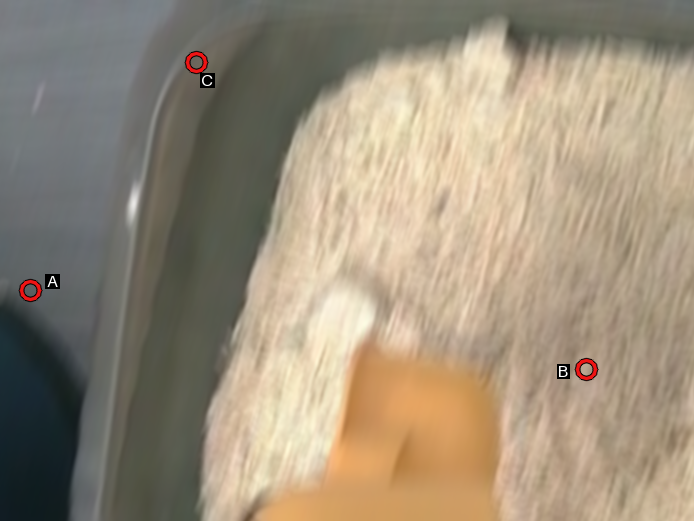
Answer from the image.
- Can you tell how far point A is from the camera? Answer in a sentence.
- The distance from the camera to point A is 44.5 cm.
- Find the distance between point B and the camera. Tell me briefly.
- The depth at point B is 31.0 cm.
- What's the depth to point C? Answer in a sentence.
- The range from the camera to point C is 28.6 cm.
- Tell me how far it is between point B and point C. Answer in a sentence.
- distance from point B to point C is roughly 13.9 cm
